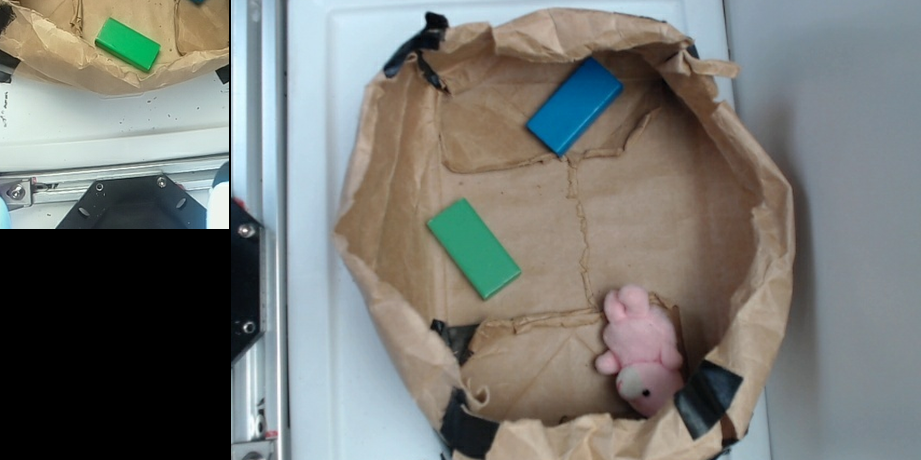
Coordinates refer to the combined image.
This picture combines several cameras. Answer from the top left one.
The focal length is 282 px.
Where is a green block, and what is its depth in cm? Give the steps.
Pixel: (128, 44)
Endpoints: (101, 30), (155, 60)
Size in the image = √((155 − 101)² + (60 − 30)²) = 62 px
Physical size ≈ 6.2 cm
Depth = focal length × physical size ÷ size in the image = 282 × 6.2 ÷ 62 = 28.2 cm
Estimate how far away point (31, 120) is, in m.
0.291
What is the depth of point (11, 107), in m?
0.292
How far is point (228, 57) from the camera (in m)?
0.175
